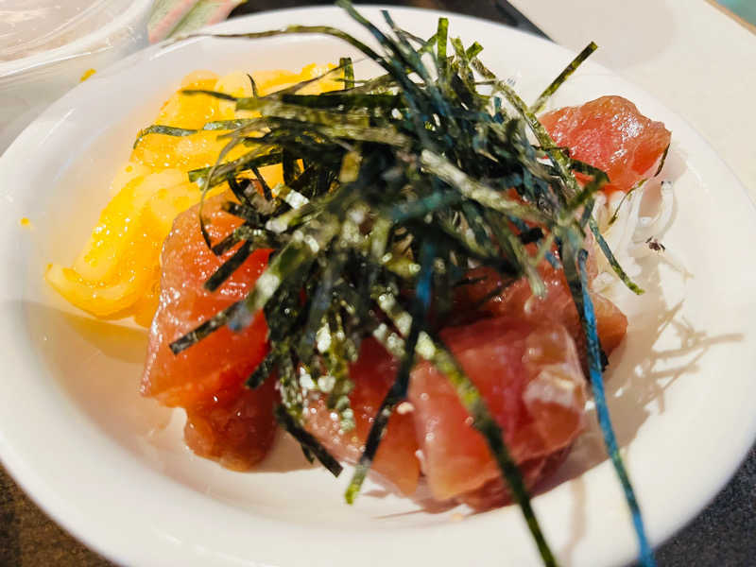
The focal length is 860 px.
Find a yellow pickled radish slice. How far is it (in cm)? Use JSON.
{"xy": [130, 254], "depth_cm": 17.0}
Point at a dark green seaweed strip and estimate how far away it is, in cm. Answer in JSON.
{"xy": [401, 374], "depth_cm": 13.0}
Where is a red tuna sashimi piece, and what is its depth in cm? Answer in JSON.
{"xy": [213, 354], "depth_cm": 14.4}
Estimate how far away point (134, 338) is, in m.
0.171
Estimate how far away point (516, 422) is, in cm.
13.1
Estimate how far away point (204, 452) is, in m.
0.152
